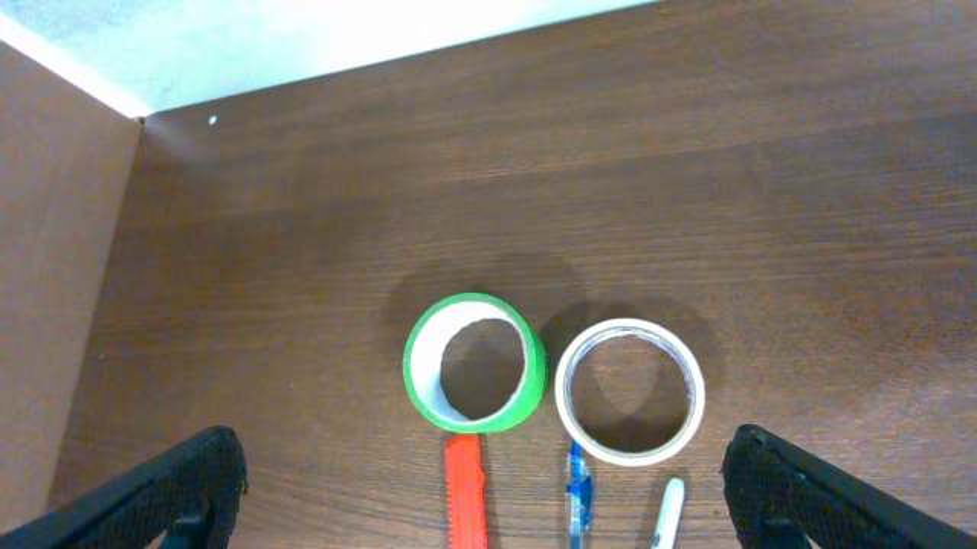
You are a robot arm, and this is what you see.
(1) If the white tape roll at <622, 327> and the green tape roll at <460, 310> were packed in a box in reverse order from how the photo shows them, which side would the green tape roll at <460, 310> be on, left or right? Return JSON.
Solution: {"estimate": "right"}
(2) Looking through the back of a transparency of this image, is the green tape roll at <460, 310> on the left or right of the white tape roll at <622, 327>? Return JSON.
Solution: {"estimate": "right"}
